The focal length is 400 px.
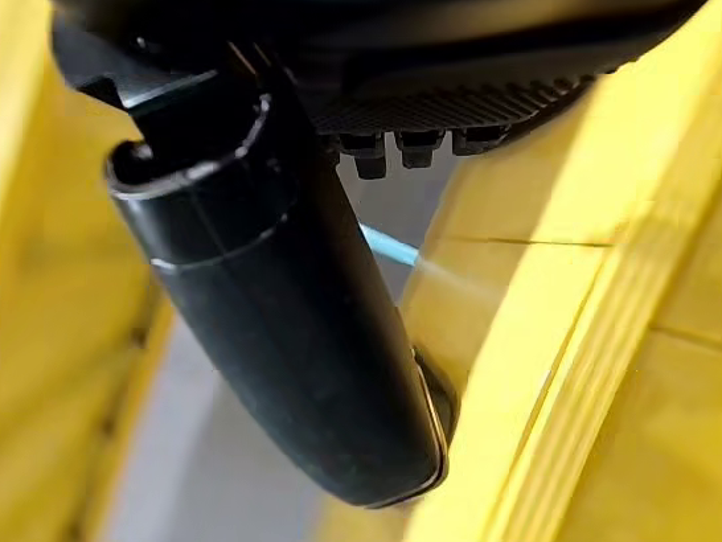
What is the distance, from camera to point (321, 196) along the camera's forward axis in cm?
6.1

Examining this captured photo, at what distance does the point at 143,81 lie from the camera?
0.168 ft

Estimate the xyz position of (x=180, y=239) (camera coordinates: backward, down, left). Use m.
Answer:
(-0.057, -0.004, 0.025)

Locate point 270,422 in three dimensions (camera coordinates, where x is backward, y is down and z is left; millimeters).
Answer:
(-73, 27, 16)

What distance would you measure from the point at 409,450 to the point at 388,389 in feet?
0.052

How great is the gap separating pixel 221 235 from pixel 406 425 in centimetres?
5.0

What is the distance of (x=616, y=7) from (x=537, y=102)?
21 mm

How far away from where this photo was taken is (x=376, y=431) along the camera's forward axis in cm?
7.5

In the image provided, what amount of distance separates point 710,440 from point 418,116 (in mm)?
248

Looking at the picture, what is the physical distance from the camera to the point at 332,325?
6.6cm

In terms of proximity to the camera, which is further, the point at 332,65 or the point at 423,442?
the point at 423,442

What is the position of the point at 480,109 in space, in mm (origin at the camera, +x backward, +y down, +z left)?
(-72, -29, -21)

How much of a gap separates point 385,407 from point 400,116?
54mm

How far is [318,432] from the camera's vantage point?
2.87 inches

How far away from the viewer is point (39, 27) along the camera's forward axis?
23.2 centimetres

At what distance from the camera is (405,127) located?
78mm

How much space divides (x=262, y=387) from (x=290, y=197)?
0.033 m

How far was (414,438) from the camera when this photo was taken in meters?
0.080

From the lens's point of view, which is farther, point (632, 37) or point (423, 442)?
point (423, 442)

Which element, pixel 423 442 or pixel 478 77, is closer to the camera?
pixel 478 77

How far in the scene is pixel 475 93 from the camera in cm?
6.6
